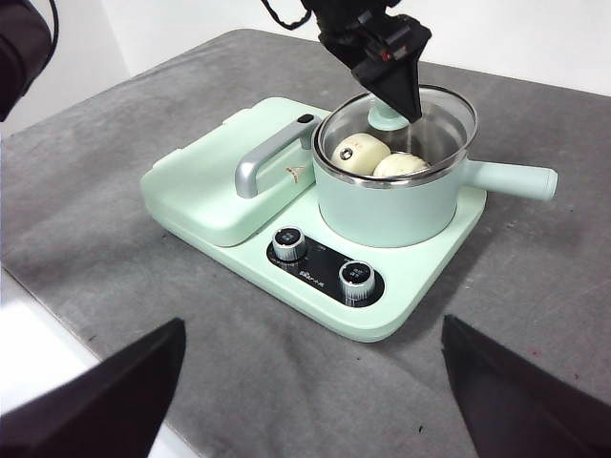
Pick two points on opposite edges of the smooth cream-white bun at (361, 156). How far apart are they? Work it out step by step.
Physical span ≈ 4.6 cm
Endpoints: (343, 139), (374, 168)
Apparent span = √((374 − 343)² + (168 − 139)²) = 42 px
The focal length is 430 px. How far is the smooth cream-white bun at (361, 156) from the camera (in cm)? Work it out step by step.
Distance from the camera = focal length × physical span / apparent span = 430 × 4.6 / 42 = 47.1 cm
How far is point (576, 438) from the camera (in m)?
0.068
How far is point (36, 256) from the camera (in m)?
0.567
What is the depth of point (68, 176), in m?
0.695
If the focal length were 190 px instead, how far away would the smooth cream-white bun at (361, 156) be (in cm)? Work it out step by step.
Distance from the camera = focal length × physical span / apparent span = 190 × 4.6 / 42 = 20.8 cm
